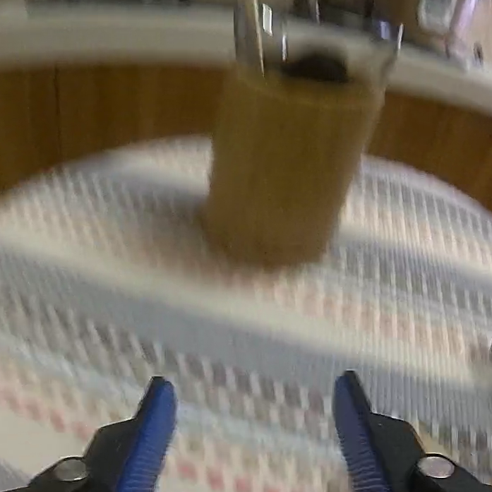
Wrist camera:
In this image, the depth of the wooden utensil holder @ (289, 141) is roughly 22 cm.
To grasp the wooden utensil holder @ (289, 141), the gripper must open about 8 cm.
